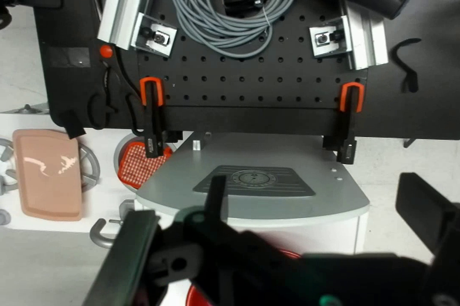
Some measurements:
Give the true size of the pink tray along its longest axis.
22.1 cm
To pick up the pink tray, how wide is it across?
14.9 cm
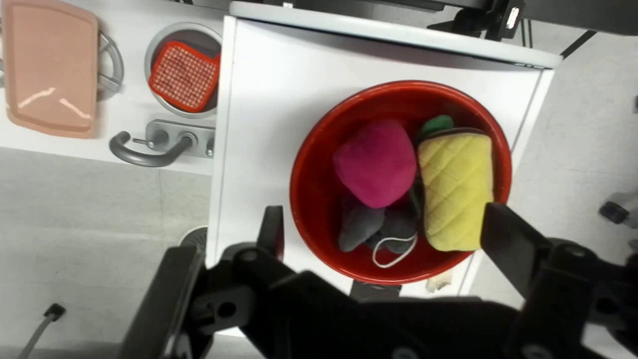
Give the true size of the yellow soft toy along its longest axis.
7.9 cm
